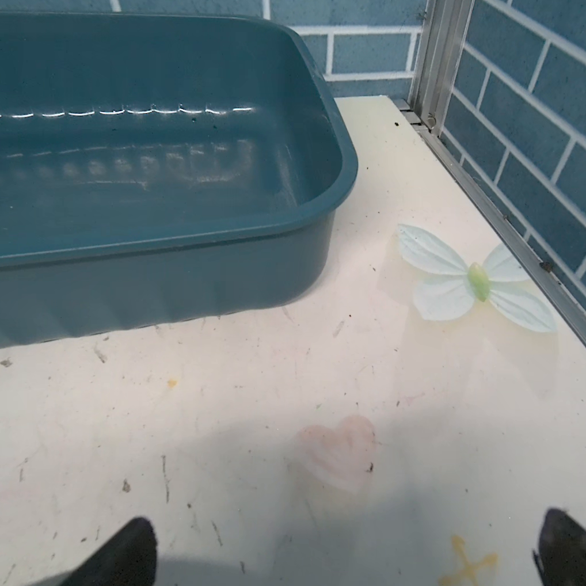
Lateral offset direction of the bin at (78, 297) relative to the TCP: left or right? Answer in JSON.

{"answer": "left"}

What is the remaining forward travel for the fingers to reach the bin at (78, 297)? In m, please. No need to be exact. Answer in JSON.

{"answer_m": 0.09}

